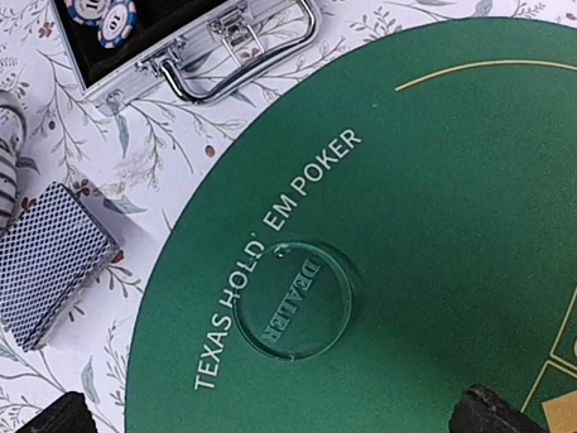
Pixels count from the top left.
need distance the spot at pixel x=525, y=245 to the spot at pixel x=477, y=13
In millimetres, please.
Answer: 157 millimetres
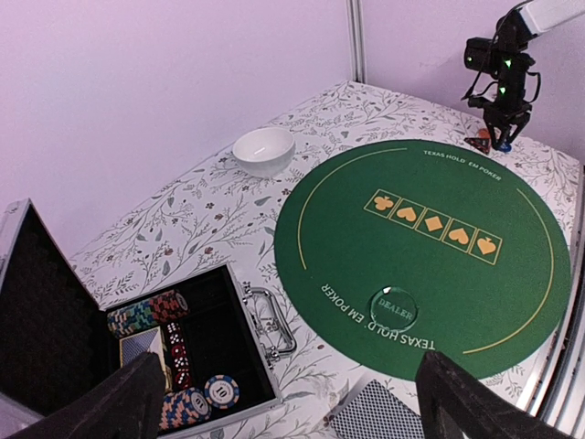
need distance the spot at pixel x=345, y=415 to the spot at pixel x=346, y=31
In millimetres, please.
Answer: 923 millimetres
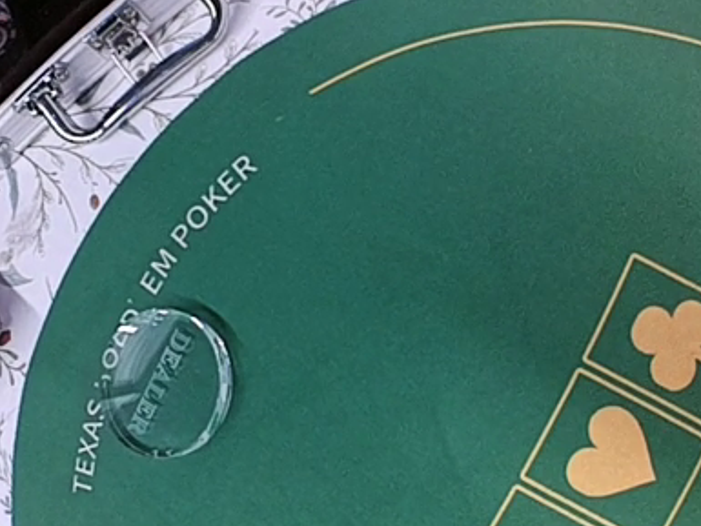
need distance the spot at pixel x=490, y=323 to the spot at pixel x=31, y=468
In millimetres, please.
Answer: 216 millimetres
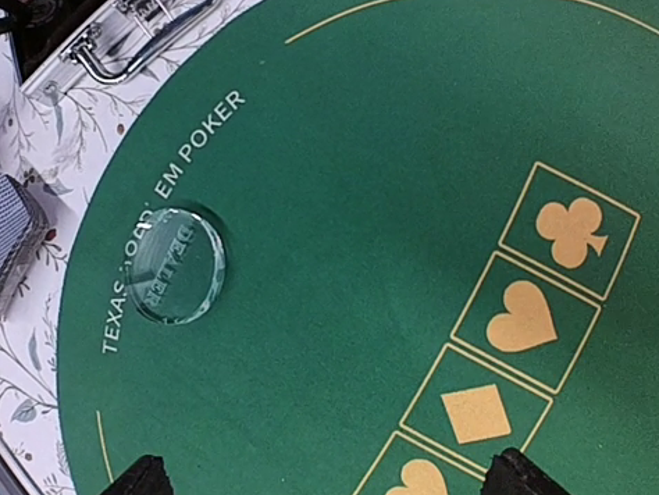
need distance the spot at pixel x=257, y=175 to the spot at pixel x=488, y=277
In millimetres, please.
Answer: 121 millimetres
